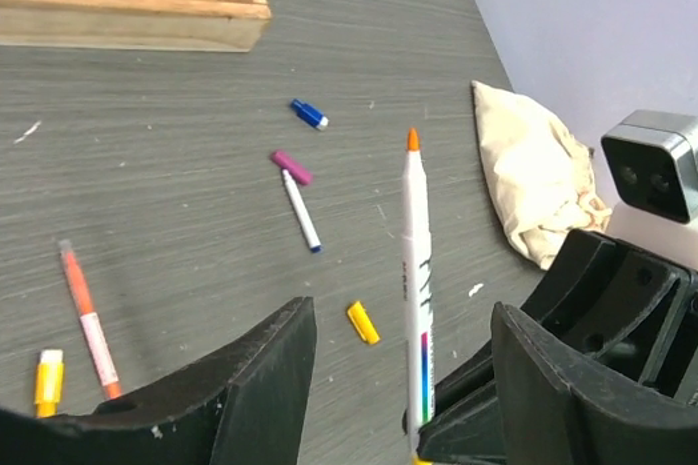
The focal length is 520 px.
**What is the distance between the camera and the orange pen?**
0.341 m

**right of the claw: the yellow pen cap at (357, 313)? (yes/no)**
no

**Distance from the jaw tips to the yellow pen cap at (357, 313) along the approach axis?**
0.180 m

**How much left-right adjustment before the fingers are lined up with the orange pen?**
0.206 m to the left

